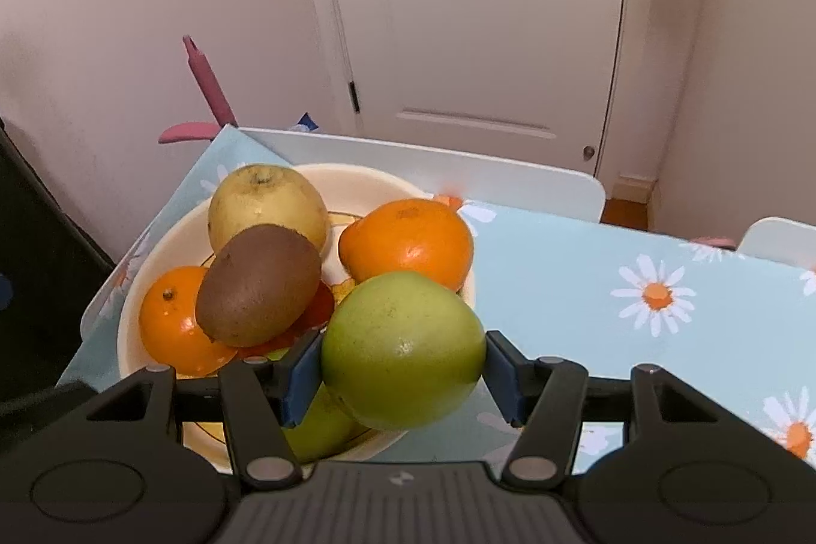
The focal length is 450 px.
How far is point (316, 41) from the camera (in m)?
1.197
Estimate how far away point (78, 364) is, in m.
0.217
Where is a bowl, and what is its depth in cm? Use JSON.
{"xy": [351, 190], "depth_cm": 28.4}
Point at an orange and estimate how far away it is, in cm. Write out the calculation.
Pixel: (415, 234)
Edges: (341, 235), (473, 248)
Apparent size = sqrt((473 - 341)**2 + (248 - 235)**2) = 133 px
Actual size ~ 6.2 cm
Distance = focal length * actual size / apparent size = 450 * 6.2 / 133 = 21.0 cm
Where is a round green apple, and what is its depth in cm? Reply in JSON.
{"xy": [405, 347], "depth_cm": 11.7}
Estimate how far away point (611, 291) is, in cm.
24.2
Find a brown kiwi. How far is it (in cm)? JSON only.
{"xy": [258, 285], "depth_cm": 18.6}
